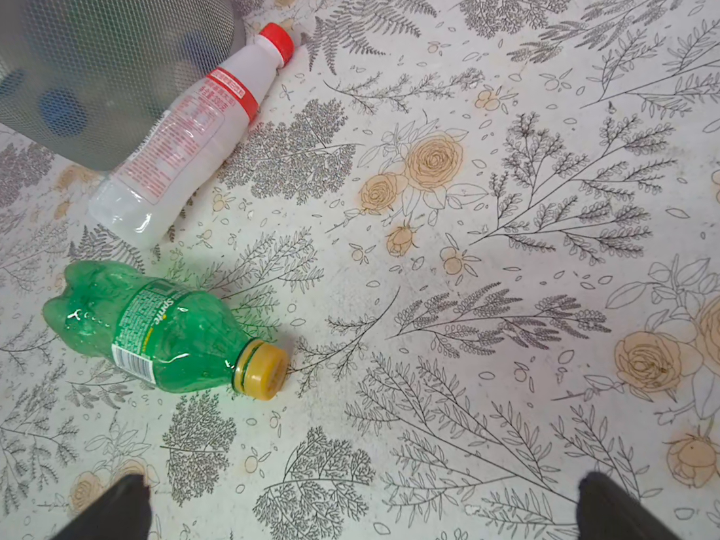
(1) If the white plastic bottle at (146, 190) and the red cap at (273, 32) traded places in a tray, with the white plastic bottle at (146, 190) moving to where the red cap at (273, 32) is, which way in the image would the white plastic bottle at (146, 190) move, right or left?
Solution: right
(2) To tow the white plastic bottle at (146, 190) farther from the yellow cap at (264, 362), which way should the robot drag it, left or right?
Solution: left
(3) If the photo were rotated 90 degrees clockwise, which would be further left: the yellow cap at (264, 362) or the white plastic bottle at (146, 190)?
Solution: the yellow cap
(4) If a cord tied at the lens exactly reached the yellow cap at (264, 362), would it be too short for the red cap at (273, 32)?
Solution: yes
